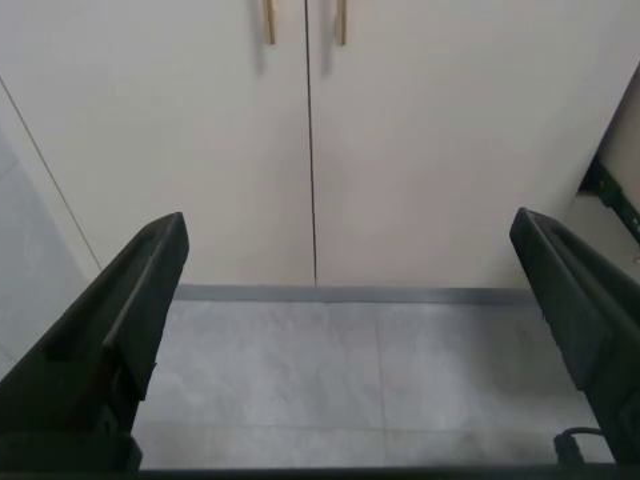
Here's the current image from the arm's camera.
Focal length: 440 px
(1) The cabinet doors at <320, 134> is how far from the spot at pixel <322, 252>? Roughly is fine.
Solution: 22 cm
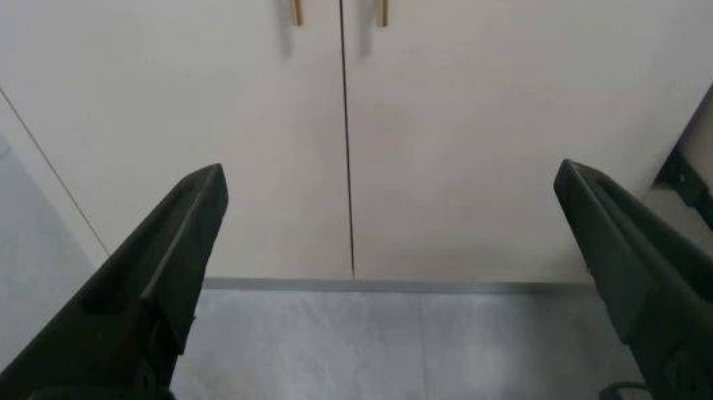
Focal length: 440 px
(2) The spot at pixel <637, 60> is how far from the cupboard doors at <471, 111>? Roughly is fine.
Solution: 16 cm
